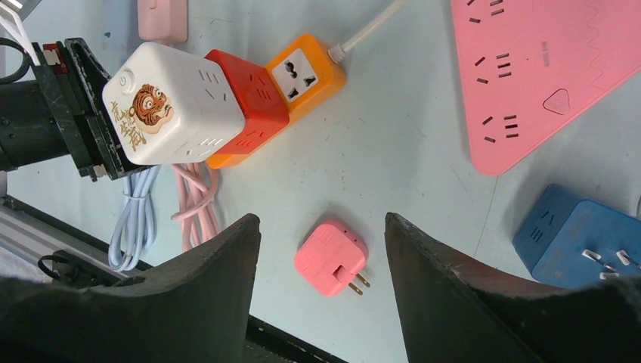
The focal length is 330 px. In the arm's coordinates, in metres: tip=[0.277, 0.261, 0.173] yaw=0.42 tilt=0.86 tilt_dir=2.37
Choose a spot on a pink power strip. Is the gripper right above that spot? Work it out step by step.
Pink power strip: pixel (550, 51)
Where the gripper would land: (392, 184)
Offset right in the image ~ 0.107 m
Offset up in the image ~ 0.095 m
Image right, in the arm's axes = (cos(yaw), sin(yaw)) = (cos(0.42), sin(0.42)) = (0.913, 0.408)
Image up, in the arm's axes = (-sin(yaw), cos(yaw)) = (-0.408, 0.913)
Move = offset right * image right + offset up * image up = 0.107 * (0.913, 0.408) + 0.095 * (-0.408, 0.913) = (0.059, 0.130) m
Target = tip + move = (0.277, 0.261) + (0.059, 0.130) = (0.336, 0.391) m
Distance to move = sqrt(0.059**2 + 0.130**2) = 0.143 m
Lined up (within 0.02 m)? 0.143 >= 0.02, so no
